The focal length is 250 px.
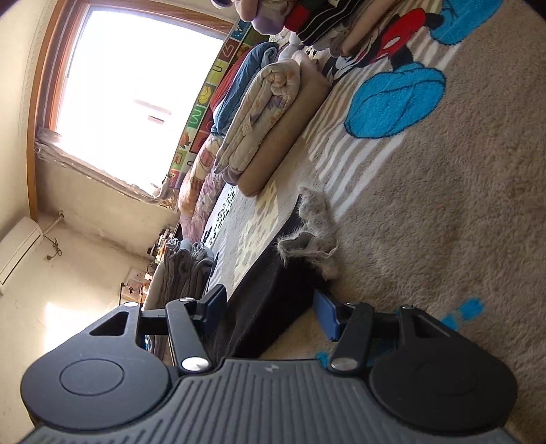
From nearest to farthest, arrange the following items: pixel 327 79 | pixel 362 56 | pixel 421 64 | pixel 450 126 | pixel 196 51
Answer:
1. pixel 450 126
2. pixel 421 64
3. pixel 362 56
4. pixel 327 79
5. pixel 196 51

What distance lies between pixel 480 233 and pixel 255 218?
1.186 feet

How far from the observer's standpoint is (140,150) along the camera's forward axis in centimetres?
177.7

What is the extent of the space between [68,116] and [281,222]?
2368mm

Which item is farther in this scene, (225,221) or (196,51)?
(196,51)

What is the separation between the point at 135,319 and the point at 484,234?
12.7cm

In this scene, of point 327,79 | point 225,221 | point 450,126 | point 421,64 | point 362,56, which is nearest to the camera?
point 450,126

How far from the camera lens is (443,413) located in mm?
33

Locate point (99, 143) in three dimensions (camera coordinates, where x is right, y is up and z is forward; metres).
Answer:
(-1.425, 0.729, 1.696)

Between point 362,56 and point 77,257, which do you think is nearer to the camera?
point 362,56

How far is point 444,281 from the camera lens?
0.081 meters

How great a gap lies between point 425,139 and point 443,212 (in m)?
0.048

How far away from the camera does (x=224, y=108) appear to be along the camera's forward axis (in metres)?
1.171

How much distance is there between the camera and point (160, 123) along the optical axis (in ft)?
5.494

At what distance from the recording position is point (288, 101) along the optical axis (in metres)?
0.329

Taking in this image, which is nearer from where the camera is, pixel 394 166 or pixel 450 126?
pixel 450 126

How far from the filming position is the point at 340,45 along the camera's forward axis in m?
0.277

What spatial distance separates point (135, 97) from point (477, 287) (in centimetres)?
211.1

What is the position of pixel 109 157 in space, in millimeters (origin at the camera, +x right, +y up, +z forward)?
(-1317, 601, 1733)

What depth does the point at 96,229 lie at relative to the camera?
2.149 metres

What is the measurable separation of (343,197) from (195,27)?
1831 mm

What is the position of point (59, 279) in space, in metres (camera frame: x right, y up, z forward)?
(-1.882, -0.438, 1.673)

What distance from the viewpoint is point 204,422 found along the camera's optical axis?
0.125 ft
